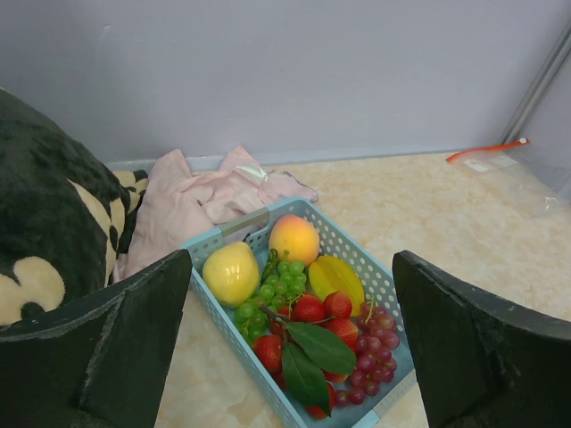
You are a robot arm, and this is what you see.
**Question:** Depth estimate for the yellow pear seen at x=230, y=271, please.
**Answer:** Looking through the camera, the yellow pear seen at x=230, y=271 is about 442mm away.

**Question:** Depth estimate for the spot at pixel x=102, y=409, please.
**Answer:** Looking through the camera, the spot at pixel x=102, y=409 is about 82mm away.

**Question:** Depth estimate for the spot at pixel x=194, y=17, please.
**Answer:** Looking through the camera, the spot at pixel x=194, y=17 is about 553mm away.

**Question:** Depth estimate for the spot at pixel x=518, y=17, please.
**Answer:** Looking through the camera, the spot at pixel x=518, y=17 is about 713mm away.

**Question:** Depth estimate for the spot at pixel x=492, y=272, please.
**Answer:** Looking through the camera, the spot at pixel x=492, y=272 is about 588mm away.

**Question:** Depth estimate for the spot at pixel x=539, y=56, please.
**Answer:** Looking through the camera, the spot at pixel x=539, y=56 is about 797mm away.

